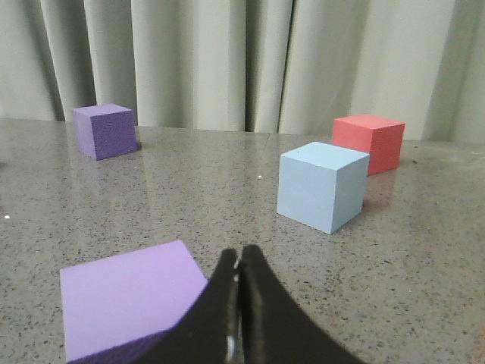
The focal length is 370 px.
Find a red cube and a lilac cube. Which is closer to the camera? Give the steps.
Red cube: at (368, 142), depth ≈ 44.4 cm
Lilac cube: at (129, 299), depth ≈ 16.1 cm
Compare the depths: 16.1 < 44.4
Answer: lilac cube
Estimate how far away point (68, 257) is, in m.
0.293
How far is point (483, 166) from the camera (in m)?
0.492
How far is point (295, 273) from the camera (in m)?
0.277
